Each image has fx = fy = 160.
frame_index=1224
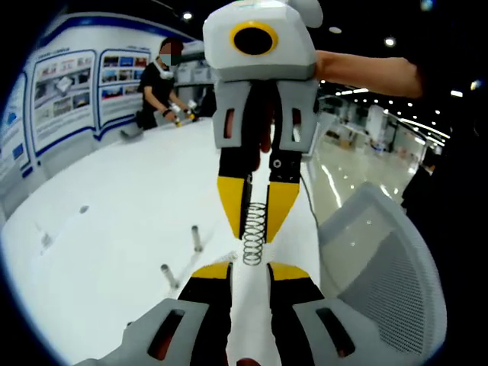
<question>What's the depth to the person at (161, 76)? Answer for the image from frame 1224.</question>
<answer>1.037 m</answer>
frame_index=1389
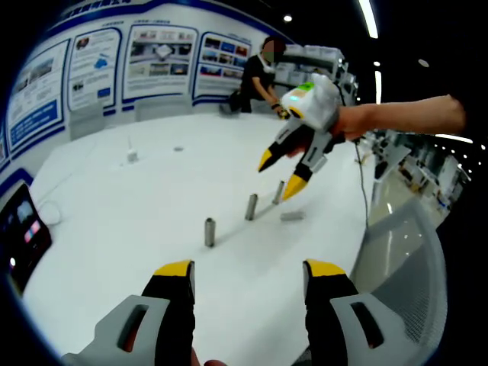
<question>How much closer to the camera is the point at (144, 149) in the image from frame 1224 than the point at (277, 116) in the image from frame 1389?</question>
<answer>0.893 m</answer>
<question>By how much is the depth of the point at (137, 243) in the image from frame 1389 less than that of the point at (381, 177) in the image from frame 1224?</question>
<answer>2.705 m</answer>
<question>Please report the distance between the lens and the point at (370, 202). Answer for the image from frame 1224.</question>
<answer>0.244 m</answer>
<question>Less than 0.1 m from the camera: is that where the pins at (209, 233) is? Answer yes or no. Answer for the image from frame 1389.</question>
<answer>no</answer>
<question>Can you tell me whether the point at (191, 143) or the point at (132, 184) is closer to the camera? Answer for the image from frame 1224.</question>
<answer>the point at (132, 184)</answer>
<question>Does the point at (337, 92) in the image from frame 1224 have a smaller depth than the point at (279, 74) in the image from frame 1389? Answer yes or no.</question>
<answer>no</answer>
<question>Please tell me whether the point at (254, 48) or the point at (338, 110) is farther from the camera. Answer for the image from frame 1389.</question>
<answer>the point at (254, 48)</answer>
